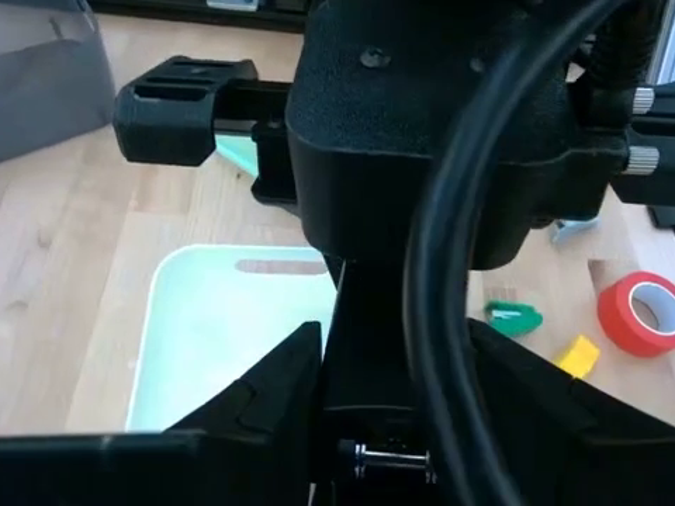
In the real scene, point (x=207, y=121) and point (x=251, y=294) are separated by 21 cm, point to point.
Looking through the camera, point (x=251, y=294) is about 32 cm away.
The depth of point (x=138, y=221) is 35 cm.
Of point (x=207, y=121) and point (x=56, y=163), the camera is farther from point (x=56, y=163).
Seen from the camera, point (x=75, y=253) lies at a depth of 33 cm.
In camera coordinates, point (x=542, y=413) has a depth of 6 cm.
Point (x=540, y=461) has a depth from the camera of 7 cm.
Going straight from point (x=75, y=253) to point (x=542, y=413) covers 34 cm.
